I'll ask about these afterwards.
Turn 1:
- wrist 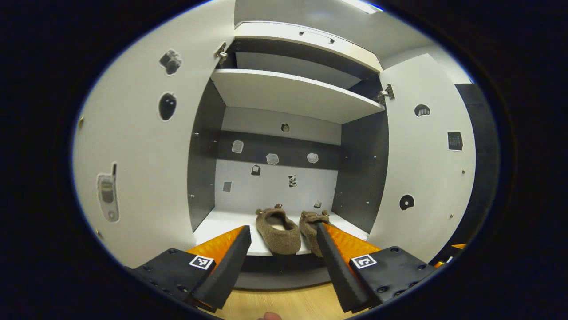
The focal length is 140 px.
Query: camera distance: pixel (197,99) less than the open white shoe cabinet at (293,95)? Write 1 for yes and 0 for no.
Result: 1
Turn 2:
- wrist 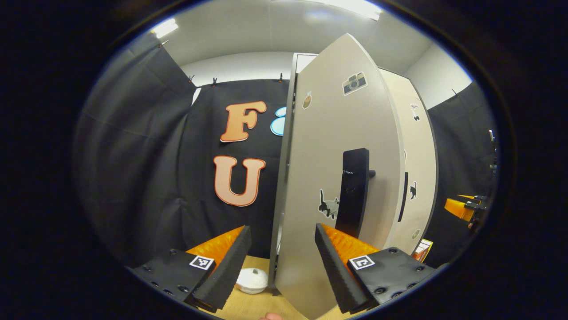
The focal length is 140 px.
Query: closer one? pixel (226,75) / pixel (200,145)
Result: pixel (200,145)
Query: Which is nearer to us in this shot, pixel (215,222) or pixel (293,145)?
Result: pixel (293,145)
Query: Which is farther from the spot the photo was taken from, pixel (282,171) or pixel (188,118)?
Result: pixel (188,118)
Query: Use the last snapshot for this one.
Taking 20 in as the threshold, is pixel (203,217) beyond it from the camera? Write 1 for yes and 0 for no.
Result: 1
